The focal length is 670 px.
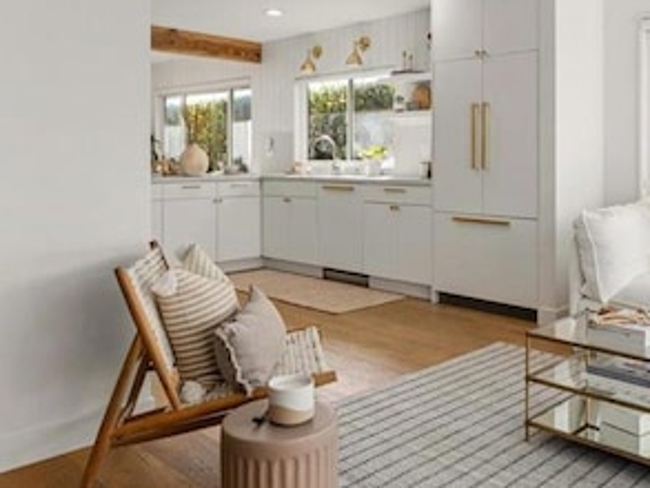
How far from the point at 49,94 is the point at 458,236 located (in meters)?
3.00

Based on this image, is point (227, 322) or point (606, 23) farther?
point (606, 23)

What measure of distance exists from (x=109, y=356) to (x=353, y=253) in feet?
10.1

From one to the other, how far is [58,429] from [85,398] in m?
0.13

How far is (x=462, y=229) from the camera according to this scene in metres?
4.69

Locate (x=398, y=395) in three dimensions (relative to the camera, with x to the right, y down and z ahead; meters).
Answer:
(0.35, 0.68, 3.12)

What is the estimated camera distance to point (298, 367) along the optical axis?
2.30 m

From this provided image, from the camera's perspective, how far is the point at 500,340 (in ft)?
13.0

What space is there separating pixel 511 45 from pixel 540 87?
0.37m

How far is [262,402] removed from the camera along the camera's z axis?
82.4 inches

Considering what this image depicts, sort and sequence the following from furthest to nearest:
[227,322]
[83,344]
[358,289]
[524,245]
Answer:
[358,289] > [524,245] > [83,344] > [227,322]

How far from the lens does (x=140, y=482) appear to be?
2.44m

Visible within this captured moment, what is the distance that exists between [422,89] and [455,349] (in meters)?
2.60

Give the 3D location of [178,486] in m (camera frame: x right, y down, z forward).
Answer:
(-0.47, 0.79, 2.40)

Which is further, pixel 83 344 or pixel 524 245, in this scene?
pixel 524 245

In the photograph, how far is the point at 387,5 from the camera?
215 inches

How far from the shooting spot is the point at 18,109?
2448mm

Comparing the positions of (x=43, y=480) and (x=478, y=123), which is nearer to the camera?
(x=43, y=480)

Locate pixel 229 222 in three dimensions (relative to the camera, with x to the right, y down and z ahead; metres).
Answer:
(-0.85, -0.22, 6.36)

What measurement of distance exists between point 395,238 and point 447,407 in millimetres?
2411

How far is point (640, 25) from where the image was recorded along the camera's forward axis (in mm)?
4182

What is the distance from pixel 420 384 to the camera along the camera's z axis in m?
3.24

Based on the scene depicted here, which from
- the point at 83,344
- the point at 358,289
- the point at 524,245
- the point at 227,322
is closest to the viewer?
the point at 227,322
